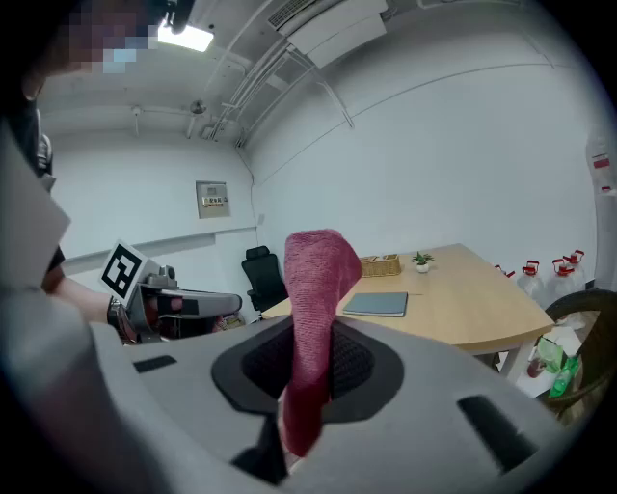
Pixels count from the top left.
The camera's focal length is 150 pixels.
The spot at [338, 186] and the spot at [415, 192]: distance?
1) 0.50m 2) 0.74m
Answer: 2
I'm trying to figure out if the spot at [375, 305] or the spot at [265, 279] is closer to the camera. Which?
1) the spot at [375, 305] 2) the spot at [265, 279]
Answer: 1
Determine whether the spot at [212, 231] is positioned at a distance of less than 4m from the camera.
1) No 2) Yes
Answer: 2
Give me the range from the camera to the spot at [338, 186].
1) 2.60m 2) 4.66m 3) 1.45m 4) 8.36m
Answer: 3
